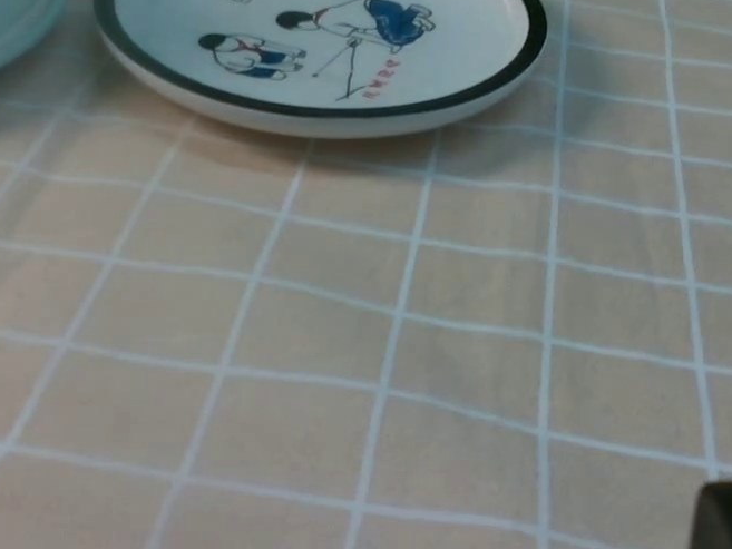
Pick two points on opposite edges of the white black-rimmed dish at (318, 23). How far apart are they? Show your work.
Real size ≈ 18.8 cm
Edges: (95, 5), (543, 43)
Size in pixels = √((543 − 95)² + (43 − 5)²) = 450 px
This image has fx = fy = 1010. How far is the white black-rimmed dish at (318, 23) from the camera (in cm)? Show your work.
Distance = focal length × real size ÷ size in pixels = 1010 × 18.8 ÷ 450 = 42.2 cm
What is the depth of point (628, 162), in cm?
40.9
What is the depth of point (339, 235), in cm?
35.8
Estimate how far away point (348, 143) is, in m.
0.400
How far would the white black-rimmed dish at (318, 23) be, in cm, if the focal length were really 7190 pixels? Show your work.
Distance = focal length × real size ÷ size in pixels = 7190 × 18.8 ÷ 450 = 300.4 cm
